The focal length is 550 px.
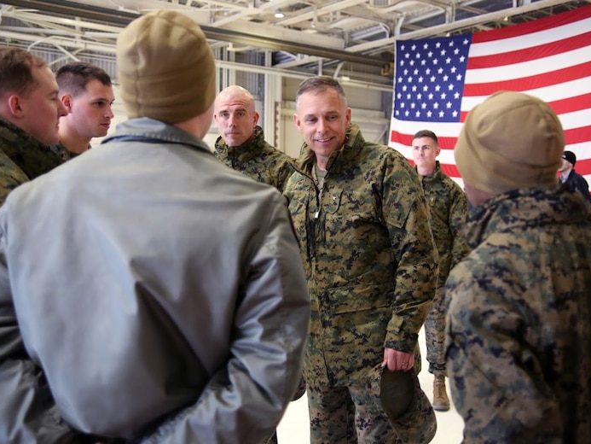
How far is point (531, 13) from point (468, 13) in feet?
4.05

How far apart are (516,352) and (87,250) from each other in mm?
827

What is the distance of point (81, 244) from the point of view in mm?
974

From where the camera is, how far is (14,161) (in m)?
1.58

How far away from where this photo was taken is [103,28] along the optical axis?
7240mm

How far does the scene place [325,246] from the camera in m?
2.25

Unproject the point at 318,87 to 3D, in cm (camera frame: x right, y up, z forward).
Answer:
(10, 56, 232)

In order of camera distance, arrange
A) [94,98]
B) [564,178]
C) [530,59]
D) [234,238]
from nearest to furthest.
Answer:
[234,238] < [94,98] < [564,178] < [530,59]

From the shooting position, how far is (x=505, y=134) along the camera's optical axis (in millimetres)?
1185

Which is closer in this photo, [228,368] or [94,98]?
[228,368]

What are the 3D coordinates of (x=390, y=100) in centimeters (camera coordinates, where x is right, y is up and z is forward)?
(204, 261, 1191)

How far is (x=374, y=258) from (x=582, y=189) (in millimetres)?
3754

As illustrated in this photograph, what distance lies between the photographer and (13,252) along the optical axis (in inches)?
39.1

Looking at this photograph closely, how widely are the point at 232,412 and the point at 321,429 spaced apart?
1.48 meters

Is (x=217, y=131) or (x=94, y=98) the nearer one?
(x=94, y=98)

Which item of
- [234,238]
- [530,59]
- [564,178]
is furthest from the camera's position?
[530,59]

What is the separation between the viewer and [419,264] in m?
2.11

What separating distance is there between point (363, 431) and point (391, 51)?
359 inches

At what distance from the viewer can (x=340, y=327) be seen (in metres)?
2.21

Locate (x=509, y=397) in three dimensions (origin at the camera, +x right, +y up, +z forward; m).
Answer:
(0.42, -0.34, 1.07)

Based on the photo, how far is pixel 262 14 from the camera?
25.0 feet

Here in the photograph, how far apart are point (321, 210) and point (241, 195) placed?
1.27 m
